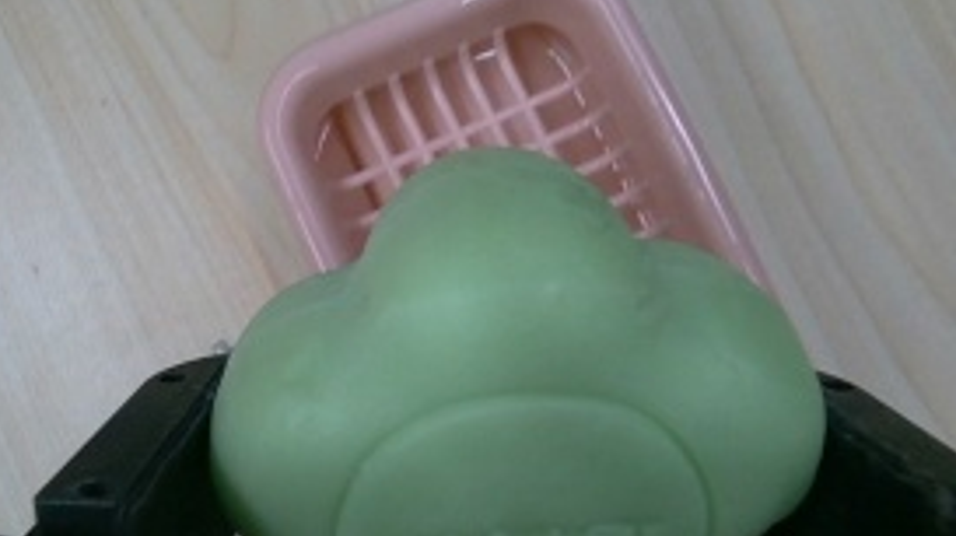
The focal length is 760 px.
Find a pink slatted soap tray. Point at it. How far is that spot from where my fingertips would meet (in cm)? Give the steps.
Where the fingertips would meet: at (475, 390), depth ≈ 11.2 cm
Pink slatted soap tray: at (376, 92), depth ≈ 16.6 cm
Forward = object depth − fingertip depth = 16.6 − 11.2 = 5.4 cm
Right of the fingertips ≈ -1.7 cm
Down from the fingertips ≈ -6.2 cm
Total distance = √(forward² + right² + down²) = √(5.4² + (-1.7)² + (-6.2)²) = 8.4 cm
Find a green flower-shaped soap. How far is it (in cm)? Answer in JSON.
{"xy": [513, 453], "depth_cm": 6.7}
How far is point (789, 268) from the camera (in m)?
0.190
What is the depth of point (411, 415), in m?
0.066
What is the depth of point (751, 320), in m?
0.074
